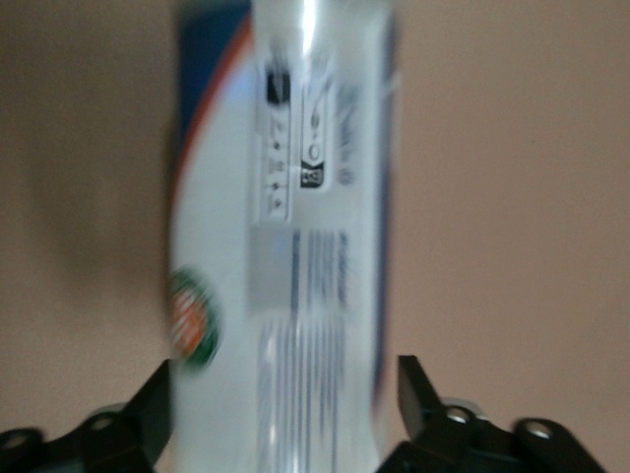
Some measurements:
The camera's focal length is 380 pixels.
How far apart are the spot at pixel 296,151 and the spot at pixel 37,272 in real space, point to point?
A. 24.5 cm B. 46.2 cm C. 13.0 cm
C
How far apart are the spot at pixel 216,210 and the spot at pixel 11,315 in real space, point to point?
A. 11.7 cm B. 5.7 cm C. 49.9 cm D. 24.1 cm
A
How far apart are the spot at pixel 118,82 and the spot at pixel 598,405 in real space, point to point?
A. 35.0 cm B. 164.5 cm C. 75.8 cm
A
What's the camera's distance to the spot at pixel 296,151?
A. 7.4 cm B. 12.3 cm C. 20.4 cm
B
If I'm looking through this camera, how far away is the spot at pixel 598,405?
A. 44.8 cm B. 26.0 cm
B
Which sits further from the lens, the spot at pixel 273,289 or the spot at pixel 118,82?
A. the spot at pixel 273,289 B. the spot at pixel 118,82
B
